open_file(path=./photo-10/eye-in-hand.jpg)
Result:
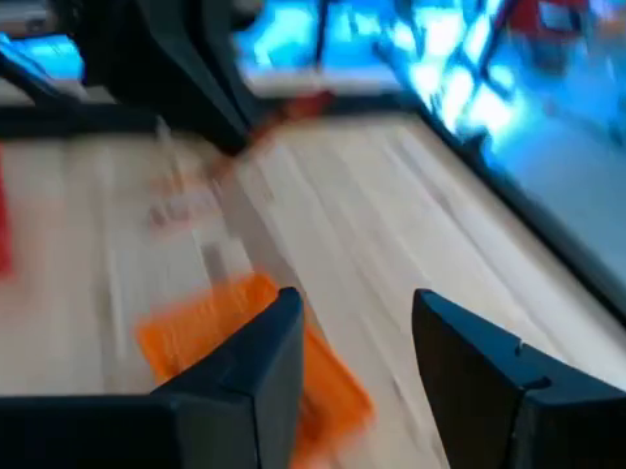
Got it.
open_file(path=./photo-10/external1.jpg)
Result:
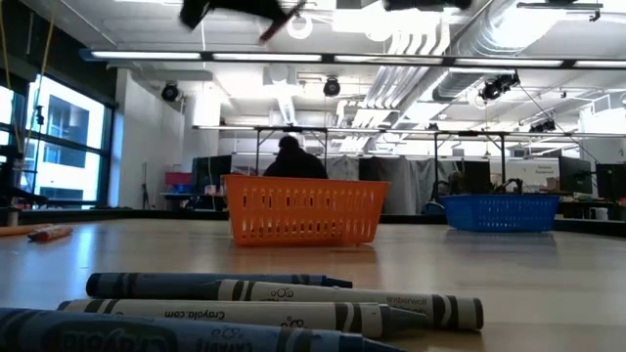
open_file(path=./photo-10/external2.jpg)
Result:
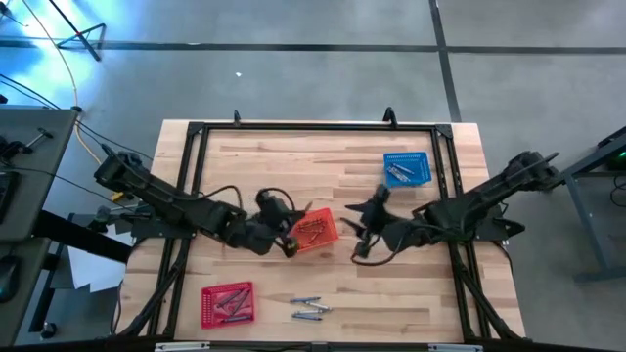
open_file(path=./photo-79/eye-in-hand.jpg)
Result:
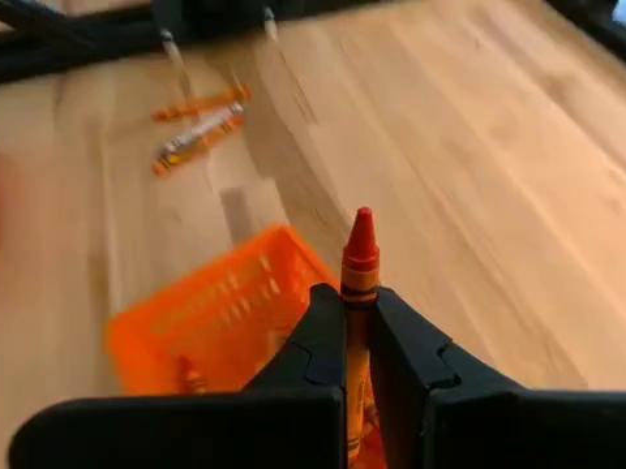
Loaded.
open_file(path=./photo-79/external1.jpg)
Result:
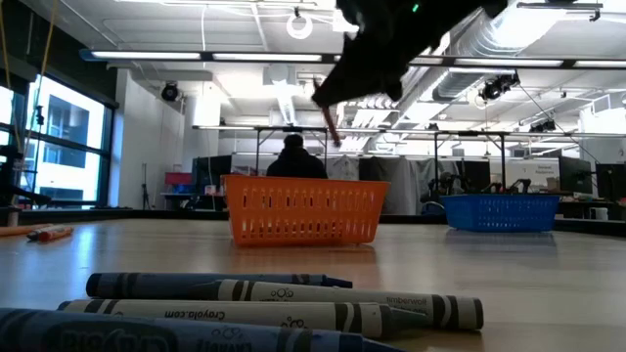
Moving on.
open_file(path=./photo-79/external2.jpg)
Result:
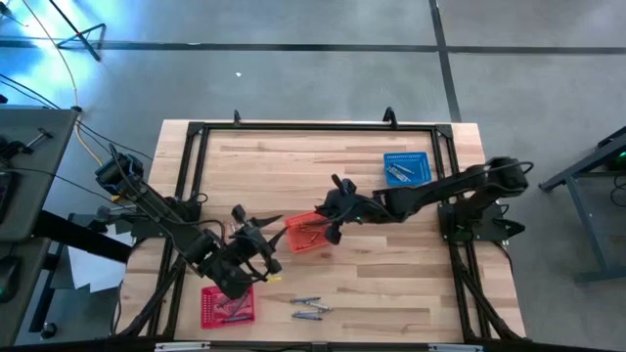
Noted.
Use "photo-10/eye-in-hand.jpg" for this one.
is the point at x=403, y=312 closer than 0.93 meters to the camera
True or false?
True
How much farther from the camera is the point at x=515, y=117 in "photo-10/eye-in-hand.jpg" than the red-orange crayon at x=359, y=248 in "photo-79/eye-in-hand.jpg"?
2.698 meters
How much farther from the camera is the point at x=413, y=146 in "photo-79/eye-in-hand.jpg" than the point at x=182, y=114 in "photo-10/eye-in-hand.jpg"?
0.166 meters
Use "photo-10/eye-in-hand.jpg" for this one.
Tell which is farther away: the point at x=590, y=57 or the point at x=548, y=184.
The point at x=590, y=57
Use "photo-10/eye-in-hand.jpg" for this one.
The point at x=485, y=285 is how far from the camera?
0.466 meters
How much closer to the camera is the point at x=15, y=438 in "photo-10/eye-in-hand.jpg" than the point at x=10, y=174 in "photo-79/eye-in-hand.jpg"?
0.329 meters
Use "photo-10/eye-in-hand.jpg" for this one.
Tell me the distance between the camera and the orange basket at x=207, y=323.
0.356 meters
